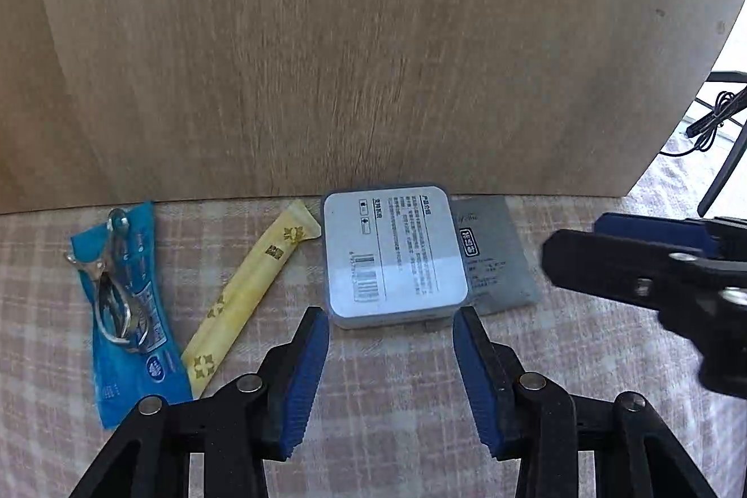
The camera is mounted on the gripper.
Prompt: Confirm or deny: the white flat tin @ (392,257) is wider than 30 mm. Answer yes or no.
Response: yes

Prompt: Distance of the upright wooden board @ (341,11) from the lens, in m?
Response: 0.111 m

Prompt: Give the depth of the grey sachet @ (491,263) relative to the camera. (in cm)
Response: 18.6 cm

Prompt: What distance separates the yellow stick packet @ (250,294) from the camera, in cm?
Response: 15.3 cm

